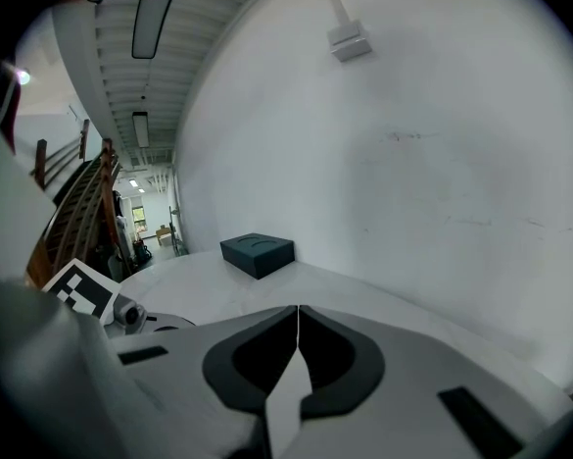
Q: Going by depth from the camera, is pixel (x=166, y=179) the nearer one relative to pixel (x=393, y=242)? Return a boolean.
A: false
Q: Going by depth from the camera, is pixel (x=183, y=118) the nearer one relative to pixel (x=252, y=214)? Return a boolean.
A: false
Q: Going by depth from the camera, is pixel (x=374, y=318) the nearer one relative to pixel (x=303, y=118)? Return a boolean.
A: true
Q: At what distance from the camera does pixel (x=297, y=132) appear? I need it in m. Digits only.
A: 0.352
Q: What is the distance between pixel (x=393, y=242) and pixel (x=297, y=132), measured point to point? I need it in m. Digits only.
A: 0.351
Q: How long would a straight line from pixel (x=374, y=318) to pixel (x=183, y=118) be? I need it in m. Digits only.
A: 2.460
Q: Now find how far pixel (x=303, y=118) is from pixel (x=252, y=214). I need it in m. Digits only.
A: 0.390
